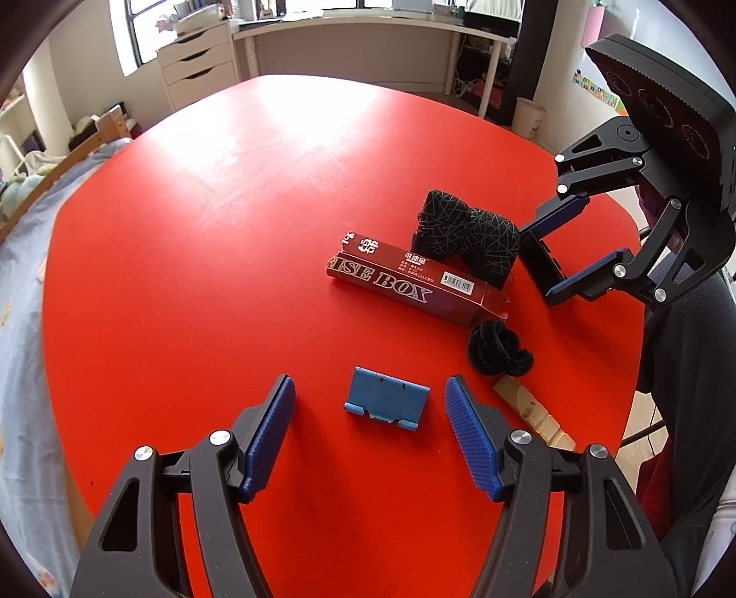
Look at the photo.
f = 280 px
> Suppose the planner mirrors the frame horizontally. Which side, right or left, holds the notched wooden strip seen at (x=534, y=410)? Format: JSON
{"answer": "left"}
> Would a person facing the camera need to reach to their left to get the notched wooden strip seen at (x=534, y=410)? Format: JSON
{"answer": "yes"}
